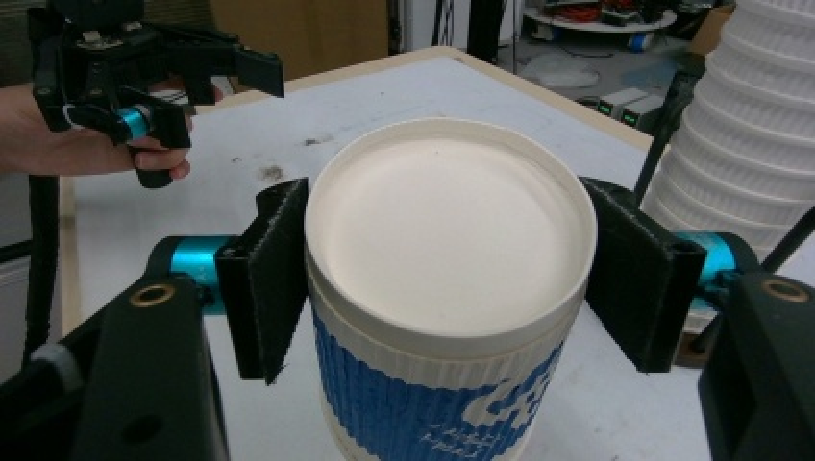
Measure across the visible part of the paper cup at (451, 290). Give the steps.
Real size ≈ 5.0 cm
Edge pixels: (312, 290), (583, 290)
Size in pixels = 583 - 312 = 271 px
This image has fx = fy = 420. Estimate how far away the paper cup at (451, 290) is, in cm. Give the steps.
Distance from the camera = focal length × real size / size in pixels = 420 × 5.0 / 271 = 7.7 cm
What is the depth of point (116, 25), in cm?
25.6
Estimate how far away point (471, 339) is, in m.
0.069
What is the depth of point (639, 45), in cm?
248.1
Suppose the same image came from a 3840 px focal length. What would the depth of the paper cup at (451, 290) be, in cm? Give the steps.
Distance from the camera = focal length × real size / size in pixels = 3840 × 5.0 / 271 = 70.8 cm
